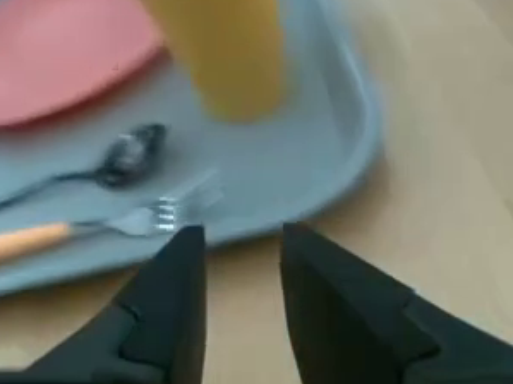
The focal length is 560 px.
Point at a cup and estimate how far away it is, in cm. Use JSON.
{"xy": [229, 23], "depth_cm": 28.2}
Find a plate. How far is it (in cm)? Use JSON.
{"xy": [60, 38], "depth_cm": 49.3}
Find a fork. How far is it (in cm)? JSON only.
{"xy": [168, 213], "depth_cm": 30.2}
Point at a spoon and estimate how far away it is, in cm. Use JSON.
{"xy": [129, 160], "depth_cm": 33.4}
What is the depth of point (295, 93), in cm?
33.8
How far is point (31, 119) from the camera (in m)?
0.41
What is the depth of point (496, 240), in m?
0.23
